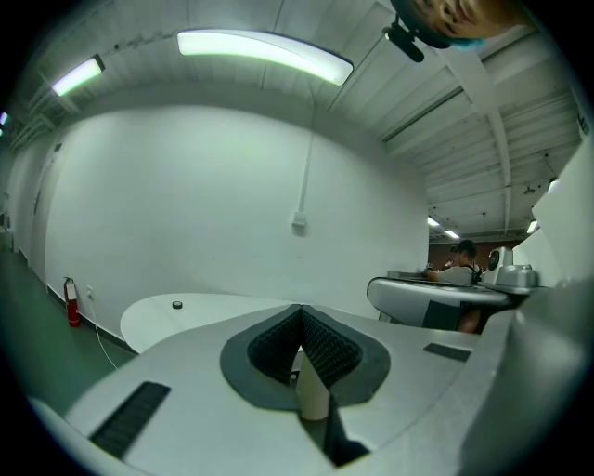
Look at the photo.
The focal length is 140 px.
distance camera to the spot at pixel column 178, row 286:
734mm
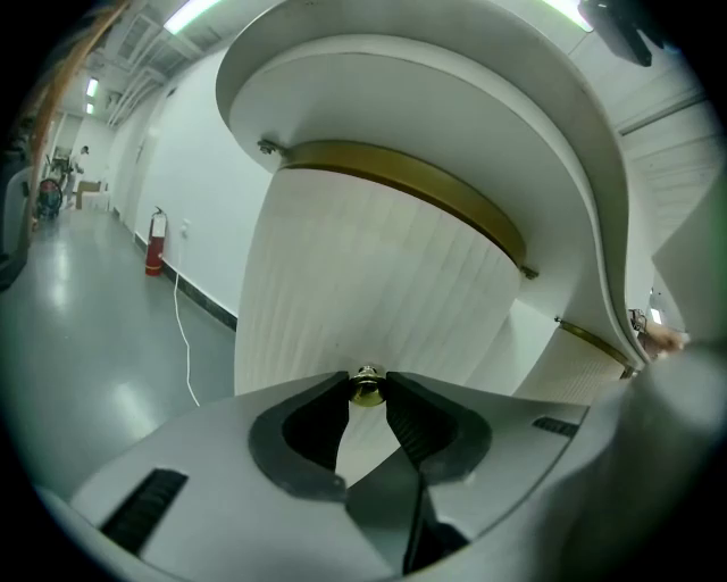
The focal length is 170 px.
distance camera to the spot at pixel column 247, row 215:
662mm
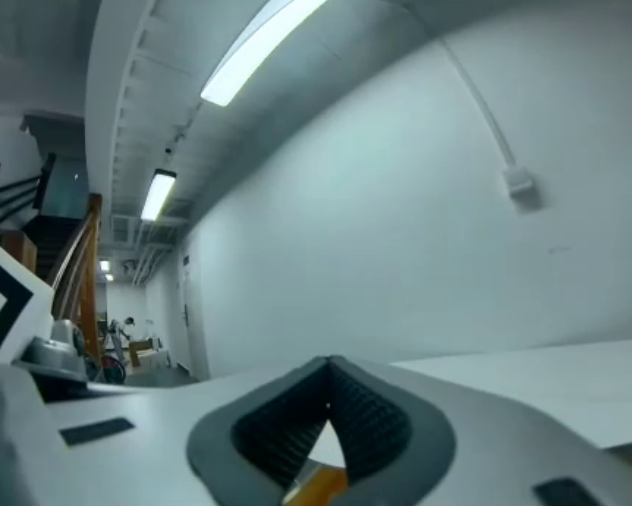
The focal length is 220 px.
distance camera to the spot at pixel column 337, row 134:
1153mm
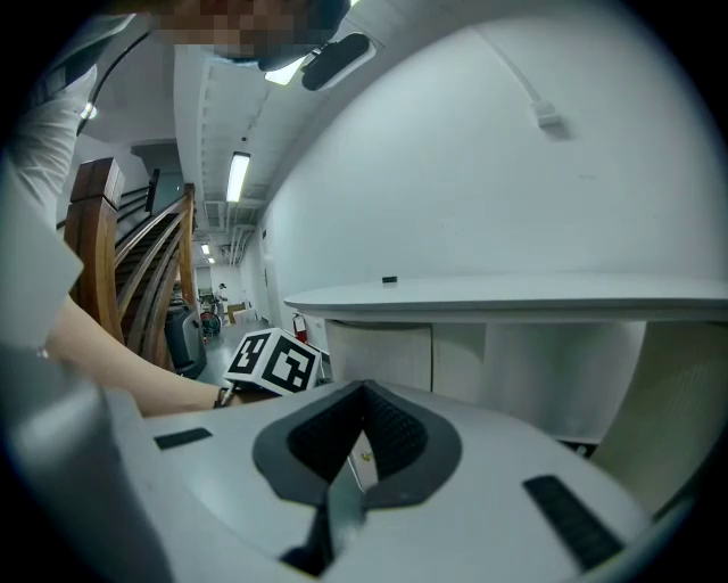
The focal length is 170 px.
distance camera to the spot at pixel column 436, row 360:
258mm
